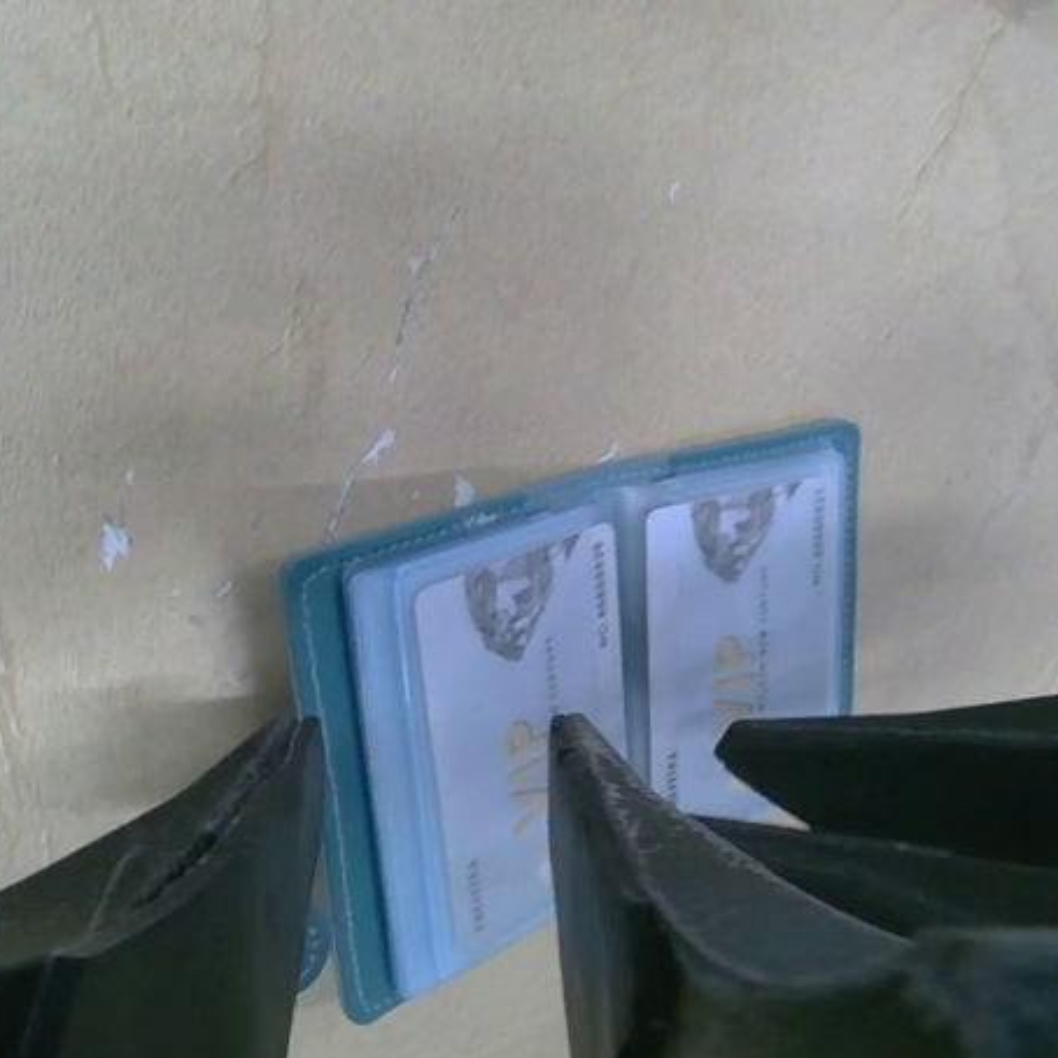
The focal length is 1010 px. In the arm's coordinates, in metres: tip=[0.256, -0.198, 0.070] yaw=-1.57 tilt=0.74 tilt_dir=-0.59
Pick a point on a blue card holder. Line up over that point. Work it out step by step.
Blue card holder: at (686, 502)
Spot straight below the gripper: (324, 645)
Offset right in the picture ≈ 0.086 m
Offset up in the picture ≈ 0.021 m
Picture right, in the arm's axes = (cos(yaw), sin(yaw)) = (cos(-1.57), sin(-1.57)) = (0.001, -1.000)
Picture up, in the arm's axes = (-sin(yaw), cos(yaw)) = (1.000, 0.001)
Move = offset right · picture right + offset up · picture up = 0.086 · (0.001, -1.000) + 0.021 · (1.000, 0.001) = (0.021, -0.086) m
Goal = tip + move = (0.256, -0.198) + (0.021, -0.086) = (0.277, -0.284) m
Distance to move = √(0.021² + (-0.086)²) = 0.089 m
Already lined up (within 0.02 m)? 0.089 ≥ 0.02, so no
